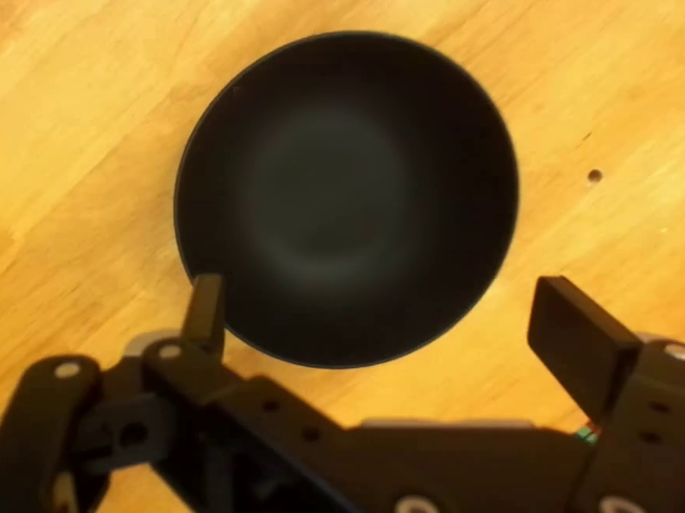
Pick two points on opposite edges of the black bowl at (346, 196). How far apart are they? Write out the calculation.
Physical size ≈ 18.6 cm
Edges: (248, 68), (447, 328)
Apparent size = √((447 − 248)² + (328 − 68)²) = 327 px
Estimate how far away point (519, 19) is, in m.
0.341
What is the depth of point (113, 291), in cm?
37.3
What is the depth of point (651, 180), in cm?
37.5
